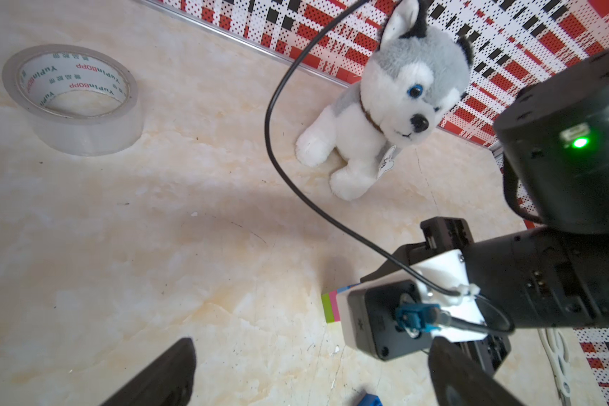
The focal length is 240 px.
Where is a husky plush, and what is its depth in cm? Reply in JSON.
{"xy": [384, 114], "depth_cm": 27.6}
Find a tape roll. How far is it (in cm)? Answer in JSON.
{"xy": [47, 70], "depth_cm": 23.9}
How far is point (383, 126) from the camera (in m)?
0.284
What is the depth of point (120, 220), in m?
0.242
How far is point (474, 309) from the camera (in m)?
0.155
